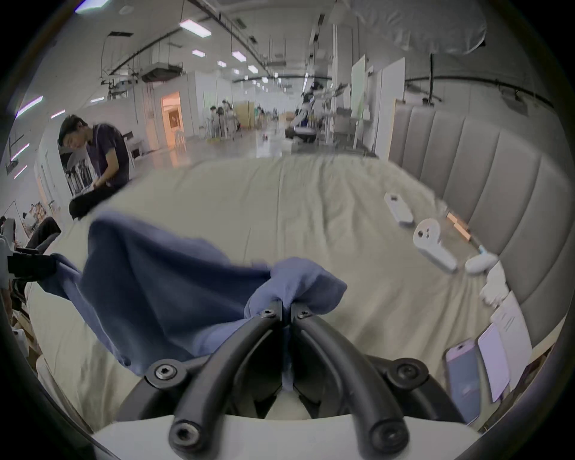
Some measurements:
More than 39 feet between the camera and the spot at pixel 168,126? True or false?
false
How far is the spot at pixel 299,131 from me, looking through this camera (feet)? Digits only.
11.0
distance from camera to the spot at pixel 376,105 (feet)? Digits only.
7.8
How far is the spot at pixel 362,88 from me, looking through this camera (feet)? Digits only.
8.2
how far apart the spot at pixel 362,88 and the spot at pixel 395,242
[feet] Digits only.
12.9
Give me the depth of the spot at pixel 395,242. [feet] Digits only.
1.1
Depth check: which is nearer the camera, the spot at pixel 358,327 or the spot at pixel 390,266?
spot at pixel 358,327
